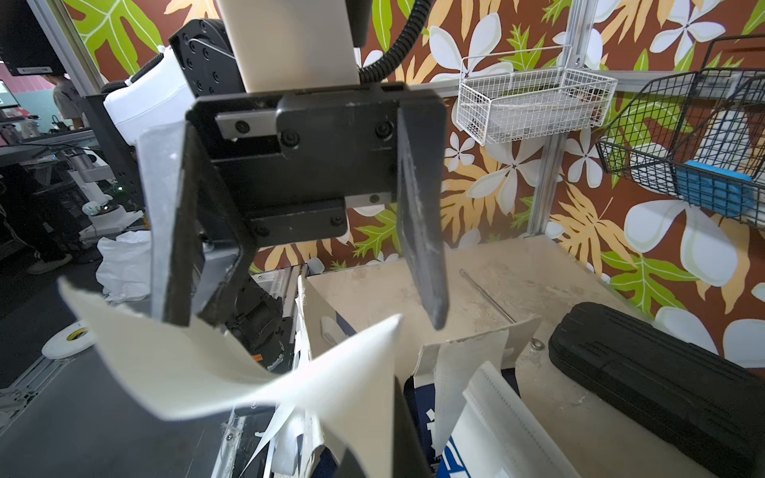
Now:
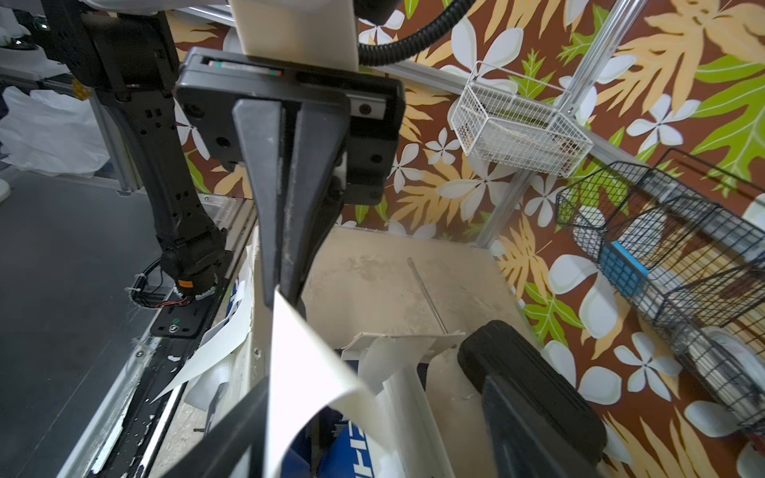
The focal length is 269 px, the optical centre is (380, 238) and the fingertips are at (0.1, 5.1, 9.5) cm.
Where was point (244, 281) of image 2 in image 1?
[300, 330]
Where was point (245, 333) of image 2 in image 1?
[307, 378]
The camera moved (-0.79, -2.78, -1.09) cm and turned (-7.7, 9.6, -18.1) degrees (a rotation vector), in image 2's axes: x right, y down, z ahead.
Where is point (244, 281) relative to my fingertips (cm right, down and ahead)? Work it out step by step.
Same point in image 1: (300, 330)
Lens distortion: small, but non-square pixels can throw off triangulation
Depth ≈ 30.1 cm
Right of the camera ≈ -15.3 cm
Down from the camera ≈ 4.5 cm
From the fingertips = (right, down, depth) - fingertips = (-15.3, 4.5, 30.1) - (0.1, 5.1, 9.5) = (-15.4, -0.6, 20.6) cm
Between the fingers? no
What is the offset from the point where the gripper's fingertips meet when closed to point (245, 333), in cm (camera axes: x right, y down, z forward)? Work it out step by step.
Same point in image 1: (307, 378)
Lens distortion: small, but non-square pixels can throw off triangulation
Depth ≈ 22.9 cm
Right of the camera ≈ -11.6 cm
Down from the camera ≈ 7.6 cm
From the fingertips = (right, down, depth) - fingertips = (-11.6, 7.6, 22.9) - (0.1, 5.1, 9.5) = (-11.7, 2.5, 13.4) cm
Between the fingers? no
